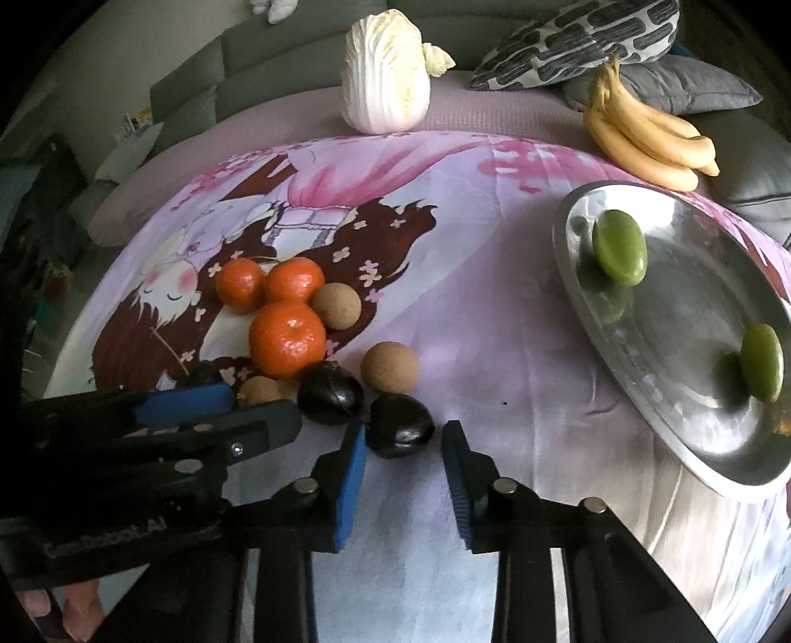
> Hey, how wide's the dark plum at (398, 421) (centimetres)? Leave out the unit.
2.8
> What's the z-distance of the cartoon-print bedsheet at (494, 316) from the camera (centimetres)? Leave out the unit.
15.3
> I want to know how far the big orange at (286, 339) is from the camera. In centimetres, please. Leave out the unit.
13.7
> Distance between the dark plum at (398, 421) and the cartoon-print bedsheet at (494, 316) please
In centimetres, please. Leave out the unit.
7.6
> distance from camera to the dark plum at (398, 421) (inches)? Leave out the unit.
4.7
